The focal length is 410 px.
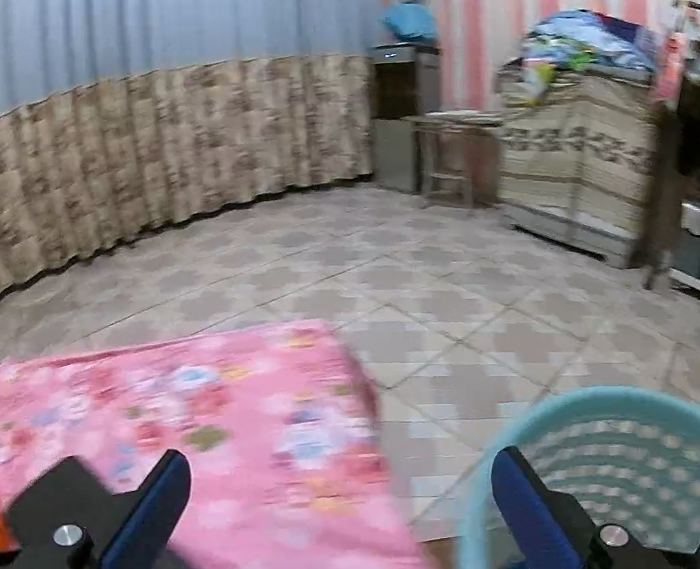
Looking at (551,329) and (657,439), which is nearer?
(657,439)

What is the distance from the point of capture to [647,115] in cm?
128.9

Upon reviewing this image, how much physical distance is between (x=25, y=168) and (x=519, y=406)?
2.35 m

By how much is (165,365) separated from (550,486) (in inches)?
13.61

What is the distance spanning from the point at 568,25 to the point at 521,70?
0.36m

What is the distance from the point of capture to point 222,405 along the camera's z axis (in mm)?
288

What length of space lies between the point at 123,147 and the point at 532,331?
6.969 feet

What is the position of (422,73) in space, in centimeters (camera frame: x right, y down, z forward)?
(46.7, -138.1, 238.8)

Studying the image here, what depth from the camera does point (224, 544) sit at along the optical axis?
184mm

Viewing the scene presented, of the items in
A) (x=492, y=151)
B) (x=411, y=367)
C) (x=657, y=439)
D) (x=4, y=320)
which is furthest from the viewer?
(x=492, y=151)

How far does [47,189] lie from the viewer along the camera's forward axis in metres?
1.68

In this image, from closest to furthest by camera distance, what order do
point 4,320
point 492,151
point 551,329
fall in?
1. point 551,329
2. point 4,320
3. point 492,151

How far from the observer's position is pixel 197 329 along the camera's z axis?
128.6 centimetres

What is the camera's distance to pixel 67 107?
159.0 centimetres

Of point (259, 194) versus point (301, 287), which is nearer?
point (301, 287)

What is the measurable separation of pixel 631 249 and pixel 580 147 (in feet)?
1.71

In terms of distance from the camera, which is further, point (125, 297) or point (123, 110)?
point (123, 110)

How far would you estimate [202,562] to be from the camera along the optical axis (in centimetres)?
17.2

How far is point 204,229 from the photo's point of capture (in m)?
2.23

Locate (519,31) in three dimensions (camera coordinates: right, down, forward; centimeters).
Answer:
(100.7, -154.8, 197.5)

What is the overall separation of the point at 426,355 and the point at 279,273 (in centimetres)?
76.2

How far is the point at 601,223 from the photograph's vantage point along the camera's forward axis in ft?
5.36

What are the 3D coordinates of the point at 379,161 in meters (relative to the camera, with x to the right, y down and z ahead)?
(0.210, -0.873, 2.823)
